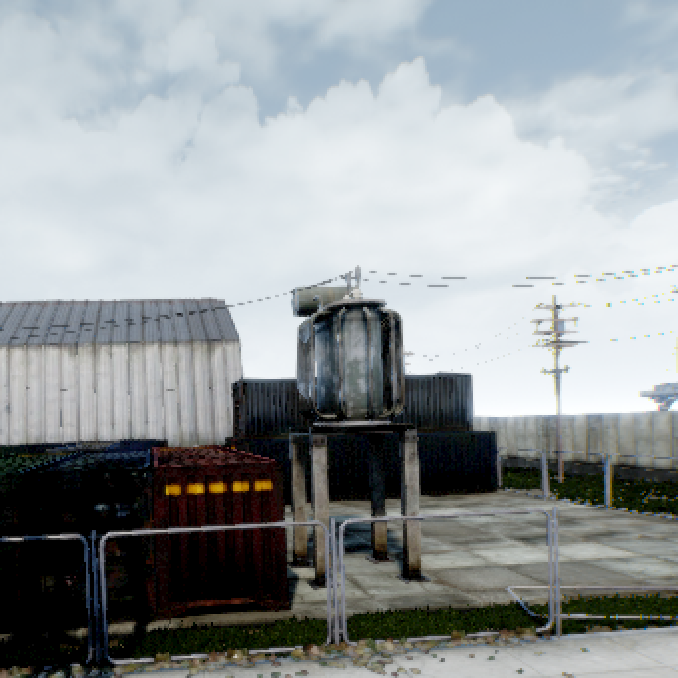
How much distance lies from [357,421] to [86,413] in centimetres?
4267

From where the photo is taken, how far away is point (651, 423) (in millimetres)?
35742

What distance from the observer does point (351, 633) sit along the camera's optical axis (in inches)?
428

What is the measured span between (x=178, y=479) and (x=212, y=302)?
56967 millimetres

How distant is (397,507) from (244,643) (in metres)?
17.6

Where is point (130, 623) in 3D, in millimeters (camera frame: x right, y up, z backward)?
(-3977, -5457, -11117)

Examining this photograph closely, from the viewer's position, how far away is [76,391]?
51.5 meters

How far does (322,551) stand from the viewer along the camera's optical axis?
1409 centimetres

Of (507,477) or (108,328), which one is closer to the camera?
(507,477)

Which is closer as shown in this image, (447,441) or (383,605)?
(383,605)

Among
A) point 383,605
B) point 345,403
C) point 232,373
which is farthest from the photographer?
point 232,373

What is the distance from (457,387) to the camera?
34863mm

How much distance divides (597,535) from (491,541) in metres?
3.34

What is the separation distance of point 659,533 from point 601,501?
26.7ft

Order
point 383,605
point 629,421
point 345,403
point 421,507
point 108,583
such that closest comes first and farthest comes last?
point 108,583 → point 383,605 → point 345,403 → point 421,507 → point 629,421

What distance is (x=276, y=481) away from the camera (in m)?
12.3

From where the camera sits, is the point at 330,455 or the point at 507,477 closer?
the point at 330,455

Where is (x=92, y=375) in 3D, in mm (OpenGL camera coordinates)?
(-21304, -3155, -52455)

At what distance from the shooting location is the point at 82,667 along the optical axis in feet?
27.9

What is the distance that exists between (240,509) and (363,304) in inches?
224

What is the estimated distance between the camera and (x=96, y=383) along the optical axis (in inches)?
2059

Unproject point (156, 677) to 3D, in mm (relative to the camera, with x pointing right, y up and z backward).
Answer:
(-2704, -5067, -8613)

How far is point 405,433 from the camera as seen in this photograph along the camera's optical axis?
15021mm
